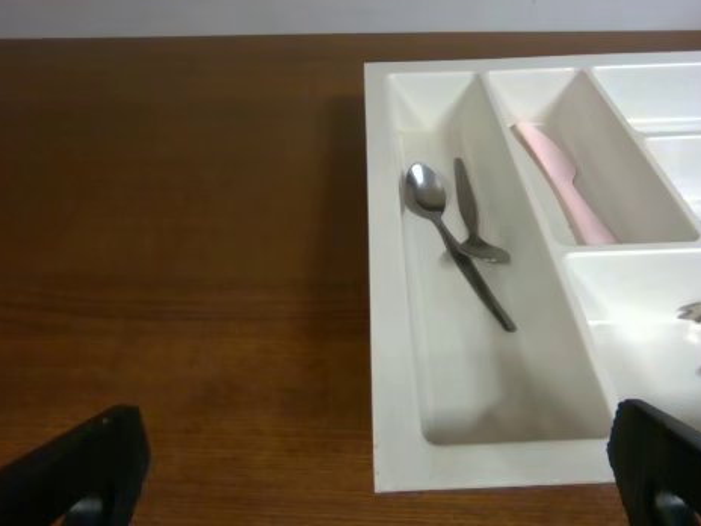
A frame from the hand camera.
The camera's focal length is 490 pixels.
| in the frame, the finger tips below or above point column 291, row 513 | Above |
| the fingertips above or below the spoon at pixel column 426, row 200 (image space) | Below |
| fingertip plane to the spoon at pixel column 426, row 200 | 0.249 meters |
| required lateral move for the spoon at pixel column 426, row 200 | Right |
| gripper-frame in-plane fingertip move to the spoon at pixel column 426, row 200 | Right by 0.030 meters and down by 0.043 meters |
